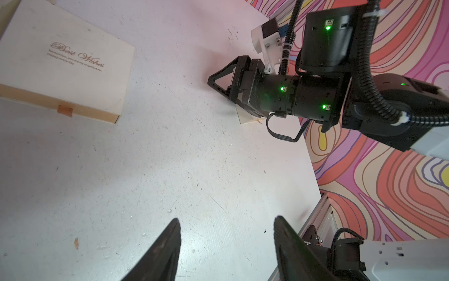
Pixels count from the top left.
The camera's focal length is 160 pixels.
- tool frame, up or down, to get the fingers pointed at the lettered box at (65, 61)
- You'd move up.
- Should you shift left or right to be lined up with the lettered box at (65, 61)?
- The answer is left.
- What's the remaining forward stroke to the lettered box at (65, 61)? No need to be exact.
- Around 11 cm forward.
